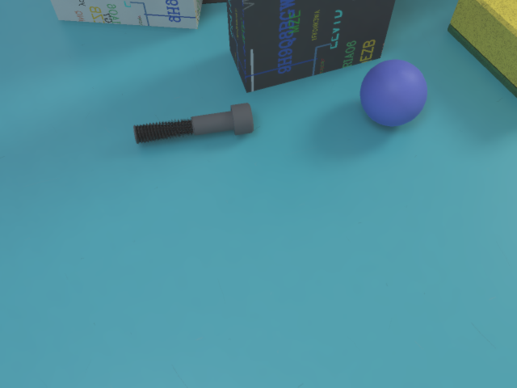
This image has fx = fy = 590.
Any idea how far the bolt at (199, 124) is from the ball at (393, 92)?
Roughly 0.115 m in a straight line.

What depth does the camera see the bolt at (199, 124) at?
It's about 0.355 m away.

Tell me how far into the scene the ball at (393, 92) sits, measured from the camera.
The depth is 0.339 m.

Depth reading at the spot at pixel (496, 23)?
Roughly 0.364 m from the viewpoint.

